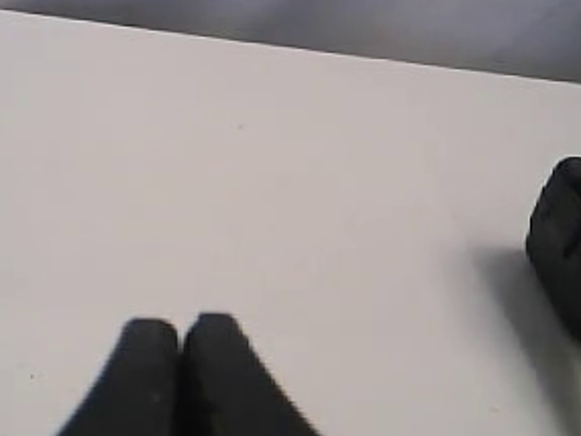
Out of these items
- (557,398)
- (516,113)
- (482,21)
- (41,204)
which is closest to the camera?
(557,398)

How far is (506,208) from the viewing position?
1.840 feet

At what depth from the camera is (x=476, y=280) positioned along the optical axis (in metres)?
0.50

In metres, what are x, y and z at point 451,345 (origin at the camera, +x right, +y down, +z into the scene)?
(0.069, 0.055, 0.452)

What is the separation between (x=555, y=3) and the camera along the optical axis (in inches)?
34.99

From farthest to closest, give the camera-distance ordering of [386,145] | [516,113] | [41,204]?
1. [516,113]
2. [386,145]
3. [41,204]

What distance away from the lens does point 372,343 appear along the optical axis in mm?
443

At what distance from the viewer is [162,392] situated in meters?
0.10

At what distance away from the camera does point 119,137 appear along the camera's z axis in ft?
1.80

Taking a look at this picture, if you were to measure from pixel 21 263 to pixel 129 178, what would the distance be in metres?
0.09

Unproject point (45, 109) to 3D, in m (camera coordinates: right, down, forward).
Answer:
(-0.139, -0.062, 0.559)

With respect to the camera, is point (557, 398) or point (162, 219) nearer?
point (557, 398)

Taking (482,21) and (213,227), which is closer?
(213,227)

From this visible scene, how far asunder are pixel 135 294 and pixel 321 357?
0.08m

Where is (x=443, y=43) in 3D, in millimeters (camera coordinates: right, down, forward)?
(133, -153, 895)

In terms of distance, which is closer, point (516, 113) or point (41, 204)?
point (41, 204)

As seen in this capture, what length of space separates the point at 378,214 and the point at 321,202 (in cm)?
3.0

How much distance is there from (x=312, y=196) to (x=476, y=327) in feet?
0.37

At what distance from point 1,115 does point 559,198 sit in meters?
0.29

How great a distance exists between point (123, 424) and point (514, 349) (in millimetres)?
388

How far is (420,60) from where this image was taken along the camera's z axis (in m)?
0.90

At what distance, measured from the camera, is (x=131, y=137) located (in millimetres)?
551

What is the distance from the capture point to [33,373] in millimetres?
385
